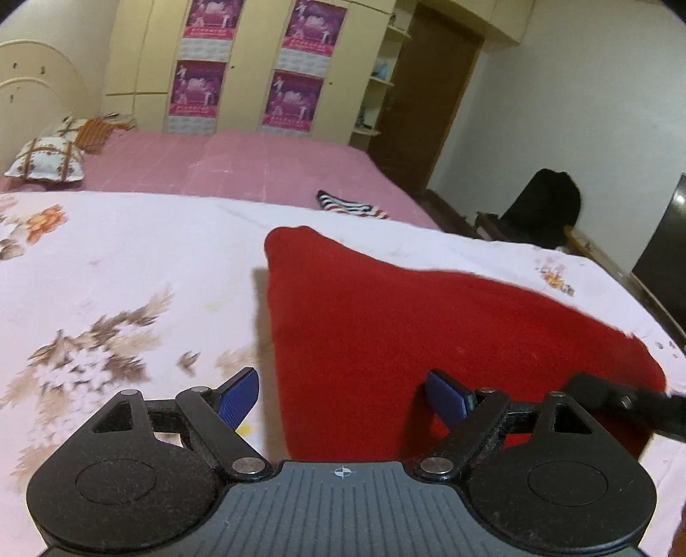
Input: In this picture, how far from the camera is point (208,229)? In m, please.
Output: about 0.324 m
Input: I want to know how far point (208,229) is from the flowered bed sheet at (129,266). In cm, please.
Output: about 10.4 cm
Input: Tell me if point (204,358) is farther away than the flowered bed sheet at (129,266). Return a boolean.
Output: false
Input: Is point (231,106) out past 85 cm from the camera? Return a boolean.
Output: true
